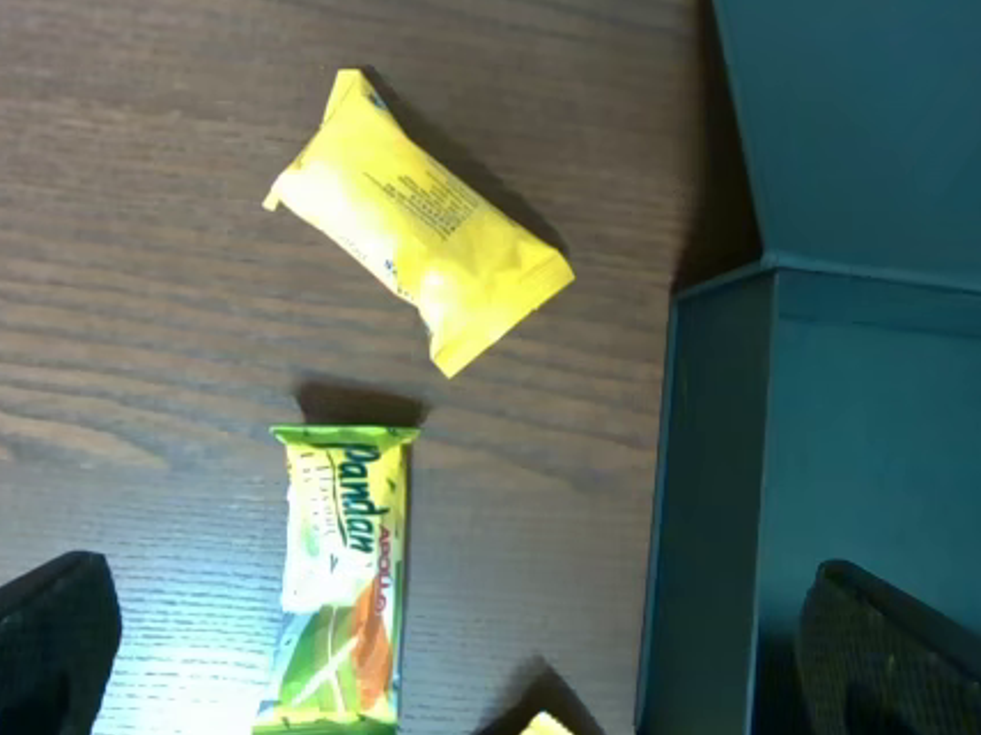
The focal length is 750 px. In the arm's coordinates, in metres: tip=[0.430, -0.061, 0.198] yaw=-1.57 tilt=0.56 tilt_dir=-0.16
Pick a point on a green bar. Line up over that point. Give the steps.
Green bar: at (343, 584)
Going straight down, the gripper lands at: (399, 470)
Offset right in the picture: about -0.019 m
Offset up in the picture: about -0.041 m
Picture right, in the arm's axes = (cos(yaw), sin(yaw)) = (cos(-1.57), sin(-1.57)) = (0.001, -1.000)
Picture up, in the arm's axes = (-sin(yaw), cos(yaw)) = (1.000, 0.001)
Move = offset right * picture right + offset up * picture up = -0.019 * (0.001, -1.000) + (-0.041) * (1.000, 0.001) = (-0.041, 0.019) m
Goal = tip + move = (0.430, -0.061) + (-0.041, 0.019) = (0.389, -0.042) m
Distance to move = sqrt((-0.041)^2 + 0.019^2) = 0.045 m
Lined up before moving (within 0.02 m)? 0.045 >= 0.02, so no
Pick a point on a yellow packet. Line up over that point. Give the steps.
Yellow packet: at (419, 221)
Going straight down, the gripper lands at: (399, 470)
Offset right in the picture: about 0.005 m
Offset up in the picture: about 0.092 m
Picture right, in the arm's axes = (cos(yaw), sin(yaw)) = (cos(-1.57), sin(-1.57)) = (0.001, -1.000)
Picture up, in the arm's axes = (-sin(yaw), cos(yaw)) = (1.000, 0.001)
Move = offset right * picture right + offset up * picture up = 0.005 * (0.001, -1.000) + 0.092 * (1.000, 0.001) = (0.092, -0.005) m
Goal = tip + move = (0.430, -0.061) + (0.092, -0.005) = (0.522, -0.066) m
Distance to move = sqrt(0.092^2 + (-0.005)^2) = 0.092 m
Lined up before moving (within 0.02 m)? 0.092 >= 0.02, so no
